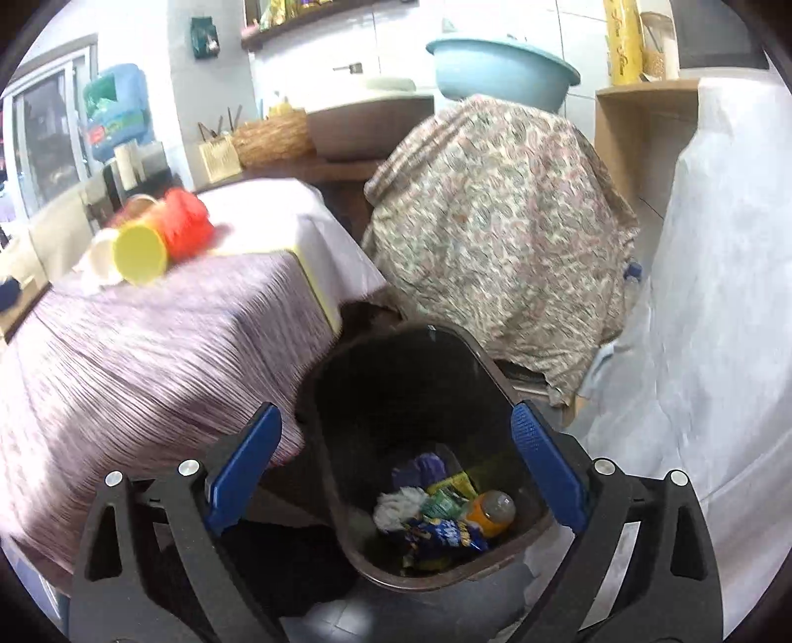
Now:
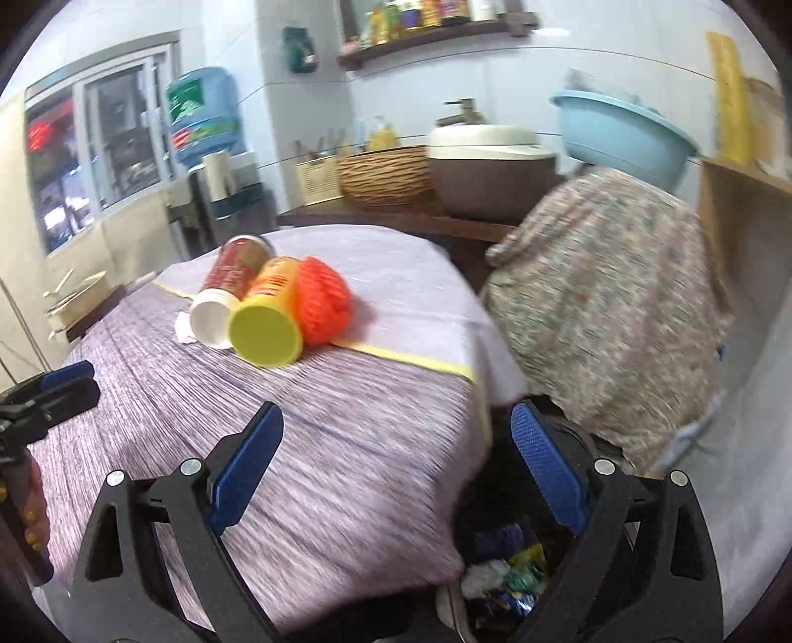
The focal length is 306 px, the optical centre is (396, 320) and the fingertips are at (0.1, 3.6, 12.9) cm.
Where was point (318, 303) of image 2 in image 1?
[176, 217]
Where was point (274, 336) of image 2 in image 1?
[146, 251]
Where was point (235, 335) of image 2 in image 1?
[119, 259]
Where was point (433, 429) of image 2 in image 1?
[247, 285]
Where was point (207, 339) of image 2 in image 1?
[102, 275]
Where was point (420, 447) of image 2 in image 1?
[232, 297]
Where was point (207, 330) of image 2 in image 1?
[101, 266]
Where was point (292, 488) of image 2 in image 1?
[137, 351]
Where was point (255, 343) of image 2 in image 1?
[133, 262]
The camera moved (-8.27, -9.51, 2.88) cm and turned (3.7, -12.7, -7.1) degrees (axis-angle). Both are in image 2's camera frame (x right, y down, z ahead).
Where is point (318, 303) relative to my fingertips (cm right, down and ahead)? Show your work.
In image 1: (176, 217)
Lens distortion: too large to triangulate
Depth by eye ≈ 25.5 cm
Right of the camera ≈ -6.7 cm
Down from the camera ≈ -1.4 cm
Offset = (right, down, depth) - fingertips = (-6.7, -1.4, 25.5) - (0.1, 3.6, 12.9) = (-6.8, -5.0, 12.6) cm
Between the fingers? no
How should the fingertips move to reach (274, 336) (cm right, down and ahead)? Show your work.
In image 1: (146, 251)
Lens distortion: too large to triangulate
Depth by eye ≈ 25.3 cm
Right of the camera ≈ -10.7 cm
Down from the camera ≈ 1.4 cm
Offset = (right, down, depth) - fingertips = (-10.7, 1.4, 25.3) - (0.1, 3.6, 12.9) = (-10.8, -2.2, 12.4) cm
Between the fingers? no
